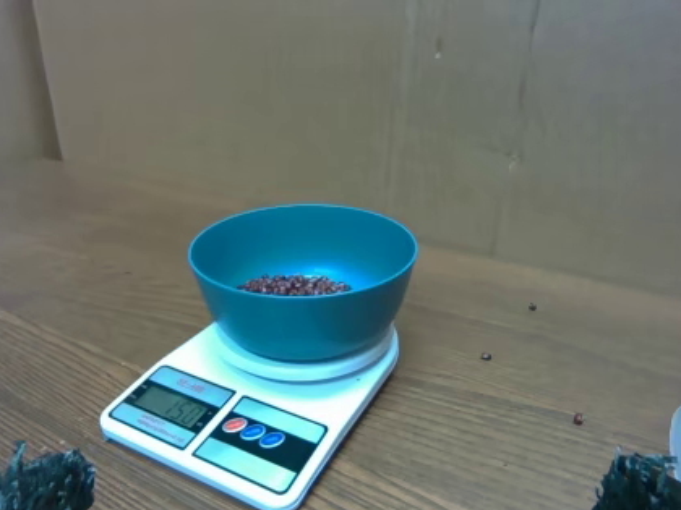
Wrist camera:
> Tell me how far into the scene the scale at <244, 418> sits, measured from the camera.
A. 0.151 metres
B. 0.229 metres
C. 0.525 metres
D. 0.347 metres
D. 0.347 metres
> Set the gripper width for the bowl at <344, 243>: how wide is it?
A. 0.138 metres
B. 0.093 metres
A. 0.138 metres
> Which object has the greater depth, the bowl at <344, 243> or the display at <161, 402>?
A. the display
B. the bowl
B. the bowl
